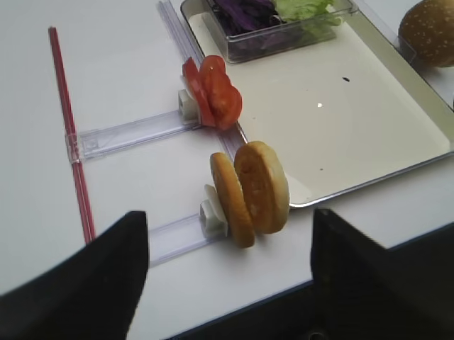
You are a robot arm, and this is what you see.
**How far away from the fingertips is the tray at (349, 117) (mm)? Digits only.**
362

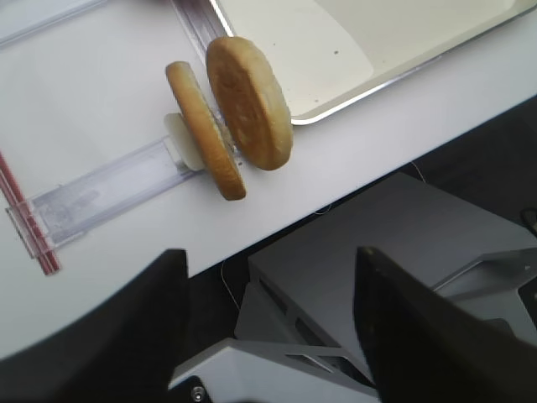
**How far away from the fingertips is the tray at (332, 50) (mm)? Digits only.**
245

